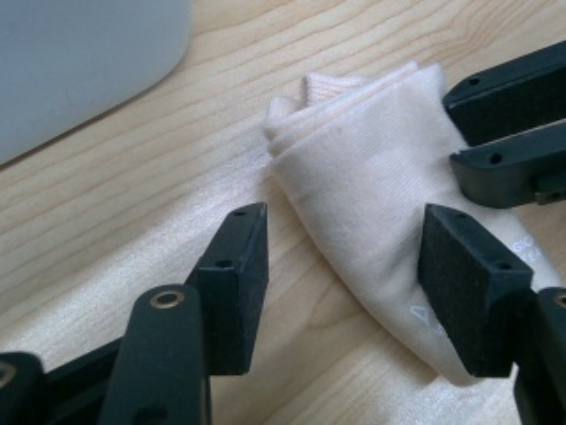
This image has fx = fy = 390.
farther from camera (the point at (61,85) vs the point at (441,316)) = The point at (61,85).
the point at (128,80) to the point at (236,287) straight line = 90 mm.
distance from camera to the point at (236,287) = 67 mm.
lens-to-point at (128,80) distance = 125 mm.
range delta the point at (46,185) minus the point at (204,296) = 51 mm.
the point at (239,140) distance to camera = 135 mm.
